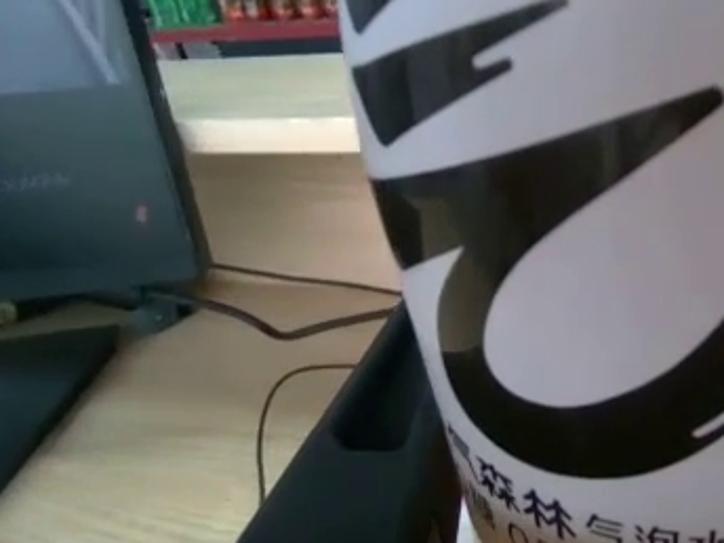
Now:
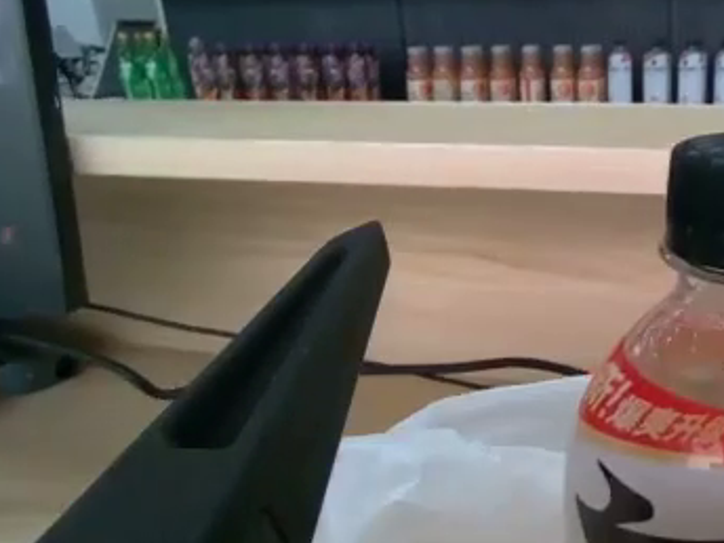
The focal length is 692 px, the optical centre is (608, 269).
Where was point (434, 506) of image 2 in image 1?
hidden
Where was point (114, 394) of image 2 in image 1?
[236, 334]
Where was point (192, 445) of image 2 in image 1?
on the gripper
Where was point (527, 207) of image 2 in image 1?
hidden
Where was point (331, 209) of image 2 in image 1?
hidden
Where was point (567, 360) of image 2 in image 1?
hidden
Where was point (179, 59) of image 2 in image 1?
out of view
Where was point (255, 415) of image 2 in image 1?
on the gripper
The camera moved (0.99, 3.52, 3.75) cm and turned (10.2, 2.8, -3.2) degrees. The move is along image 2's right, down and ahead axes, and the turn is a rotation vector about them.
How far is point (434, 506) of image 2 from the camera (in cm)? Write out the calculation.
Match in image 1: hidden, so can't triangulate
Depth: about 17.8 cm
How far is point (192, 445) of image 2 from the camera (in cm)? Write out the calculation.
Match in image 1: it moves with the camera, so can't triangulate
Depth: about 7.9 cm
